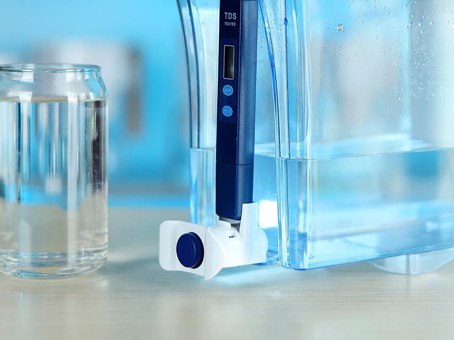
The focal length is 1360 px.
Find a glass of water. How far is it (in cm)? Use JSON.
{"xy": [47, 170], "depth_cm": 84.5}
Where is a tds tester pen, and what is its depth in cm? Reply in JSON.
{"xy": [235, 104], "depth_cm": 84.5}
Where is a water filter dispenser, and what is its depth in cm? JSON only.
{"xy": [385, 54], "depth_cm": 85.5}
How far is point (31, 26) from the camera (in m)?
2.03
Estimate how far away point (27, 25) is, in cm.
203.0
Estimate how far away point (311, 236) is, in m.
0.83
